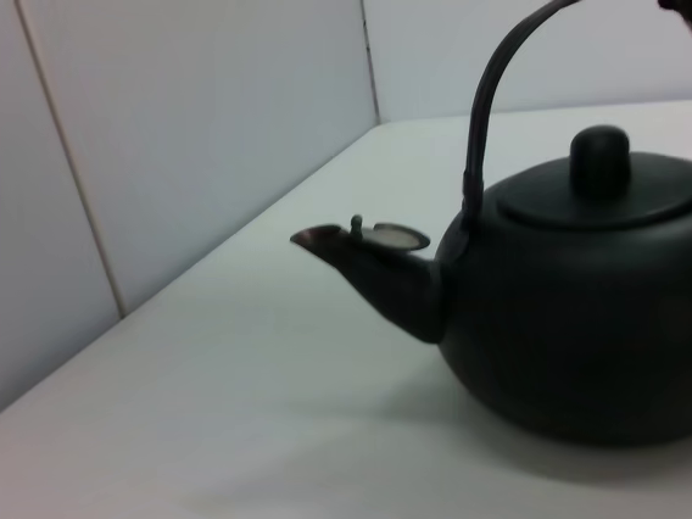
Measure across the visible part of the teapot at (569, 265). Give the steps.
Real size ≈ 11.6 cm
Endpoints: (455, 372), (682, 159)
Apparent size = √((682 − 455)² + (372 − 159)²) = 311 px
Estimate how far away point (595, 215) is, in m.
0.257
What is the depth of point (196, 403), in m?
0.364
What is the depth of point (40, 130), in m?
0.414
